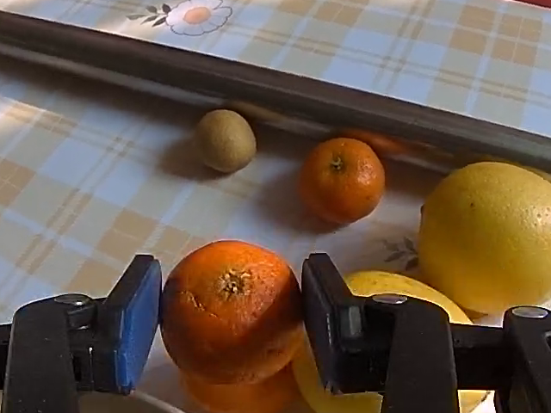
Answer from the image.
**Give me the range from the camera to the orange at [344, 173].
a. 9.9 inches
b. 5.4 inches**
a.

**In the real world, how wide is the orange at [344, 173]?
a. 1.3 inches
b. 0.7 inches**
a.

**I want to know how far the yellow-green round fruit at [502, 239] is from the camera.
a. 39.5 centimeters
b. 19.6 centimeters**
b.

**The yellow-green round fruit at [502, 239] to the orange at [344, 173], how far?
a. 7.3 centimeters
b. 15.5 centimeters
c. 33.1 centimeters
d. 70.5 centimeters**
a.

